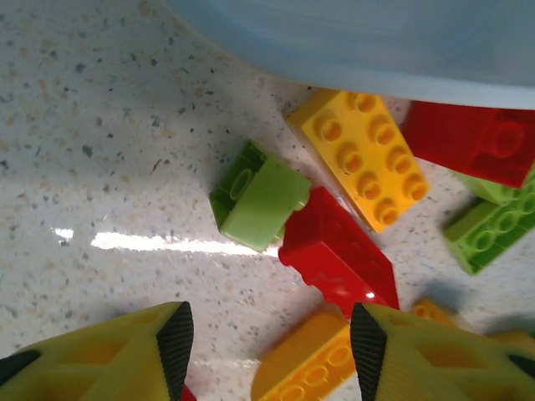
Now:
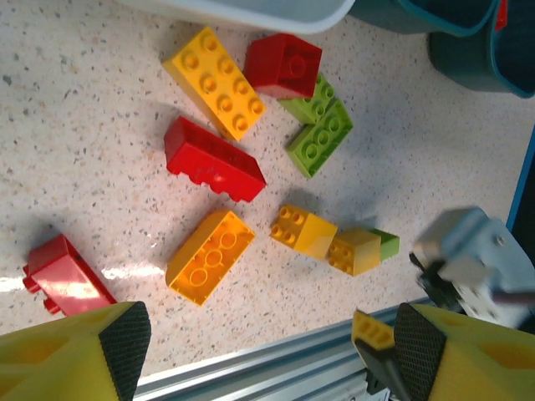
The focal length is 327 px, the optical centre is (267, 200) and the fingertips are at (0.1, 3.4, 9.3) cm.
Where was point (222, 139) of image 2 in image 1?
[356, 224]
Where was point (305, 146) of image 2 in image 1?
[474, 233]
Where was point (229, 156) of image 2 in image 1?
[362, 265]
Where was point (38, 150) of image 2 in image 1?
[118, 233]
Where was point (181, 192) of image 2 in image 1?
[287, 283]
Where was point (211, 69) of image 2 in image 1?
[357, 138]
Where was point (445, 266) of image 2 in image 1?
out of view
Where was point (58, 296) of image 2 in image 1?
out of view
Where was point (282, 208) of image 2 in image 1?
[418, 305]
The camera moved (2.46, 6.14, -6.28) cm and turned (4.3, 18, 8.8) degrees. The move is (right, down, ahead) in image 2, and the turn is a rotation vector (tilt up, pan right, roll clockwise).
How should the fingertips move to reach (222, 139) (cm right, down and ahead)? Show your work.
Match in image 1: (356, 224)
Lens distortion: small
With the camera's turn undone = (356, 224) rotated by (-4.3, -18, -8.8) degrees = (256, 242)
Shift in y = 242 - 139 = 103 px
Pixels from centre = 242 - 200 = 42 px
Depth = (focal length × move down - pixels from centre × move ahead) / shift = (327 × 6.14 - 42 × (-6.28)) / 103 = (2007.78 - (-263.76)) / 103 = 2271.54 / 103 = 22.1 cm
Right of the camera = (x - centre x) × depth / focal length = (222 - 267) × 22.1 / 327 = -3.0 cm
Down from the camera = (y - centre y) × depth / focal length = (139 - 200) × 22.1 / 327 = -4.1 cm
Offset = (right, down, depth) - fingertips = (-3.0, -4.1, 22.1) - (0.1, 3.4, 9.3) = (-3.1, -7.5, 12.8) cm
Would the fingertips close on that exact spot? no
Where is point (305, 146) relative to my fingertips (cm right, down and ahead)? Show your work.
Match in image 1: (474, 233)
Lens distortion: small
With the camera's turn undone = (474, 233) rotated by (-4.3, -18, -8.8) degrees = (356, 231)
Shift in y = 231 - 146 = 85 px
Pixels from centre = 231 - 200 = 31 px
Depth = (focal length × move down - pixels from centre × move ahead) / shift = (327 × 6.14 - 31 × (-6.28)) / 85 = (2007.78 - (-194.68)) / 85 = 2202.46 / 85 = 25.9 cm
Right of the camera = (x - centre x) × depth / focal length = (305 - 267) × 25.9 / 327 = 3.0 cm
Down from the camera = (y - centre y) × depth / focal length = (146 - 200) × 25.9 / 327 = -4.3 cm
Offset = (right, down, depth) - fingertips = (3.0, -4.3, 25.9) - (0.1, 3.4, 9.3) = (2.9, -7.7, 16.6) cm
Would the fingertips close on that exact spot? no
